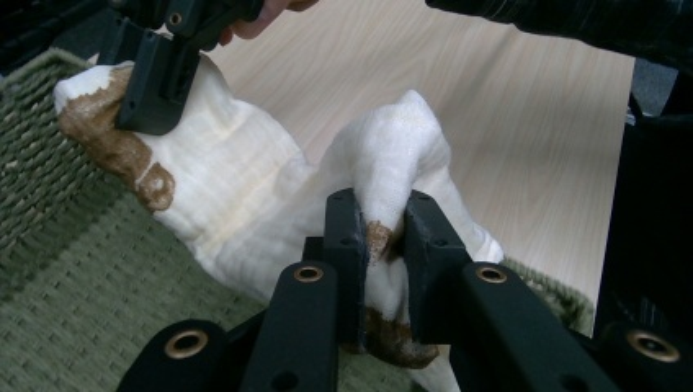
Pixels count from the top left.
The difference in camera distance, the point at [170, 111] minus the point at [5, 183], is -12.0 cm.
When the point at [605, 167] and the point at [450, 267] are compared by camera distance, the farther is the point at [605, 167].
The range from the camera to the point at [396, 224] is 9.6 cm.
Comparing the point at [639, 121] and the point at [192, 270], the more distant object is the point at [639, 121].
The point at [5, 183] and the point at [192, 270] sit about 15.3 cm from each other.
